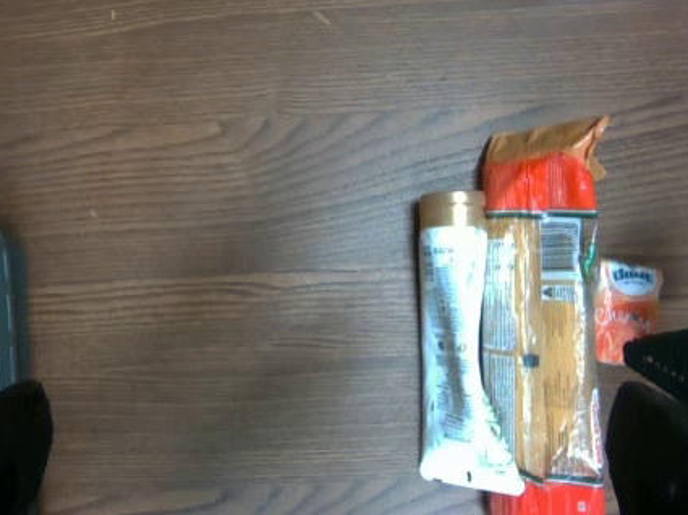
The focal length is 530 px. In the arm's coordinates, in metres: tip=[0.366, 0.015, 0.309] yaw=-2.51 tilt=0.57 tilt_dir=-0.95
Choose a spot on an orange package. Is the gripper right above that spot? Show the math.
Orange package: pixel (630, 282)
Spot straight below the gripper: (316, 314)
Gap right in the picture ≈ 0.229 m
Gap up in the picture ≈ 0.026 m
Picture right, in the arm's axes = (cos(yaw), sin(yaw)) = (cos(-2.51), sin(-2.51)) = (-0.807, -0.590)
Picture up, in the arm's axes = (-sin(yaw), cos(yaw)) = (0.590, -0.807)
Move = gap right * picture right + gap up * picture up = 0.229 * (-0.807, -0.590) + 0.026 * (0.590, -0.807) = (-0.169, -0.156) m
New position = tip + move = (0.366, 0.015) + (-0.169, -0.156) = (0.197, -0.141) m
Length of the move = sqrt((-0.169)^2 + (-0.156)^2) = 0.230 m
Lined up (within 0.02 m)? 0.230 >= 0.02, so no
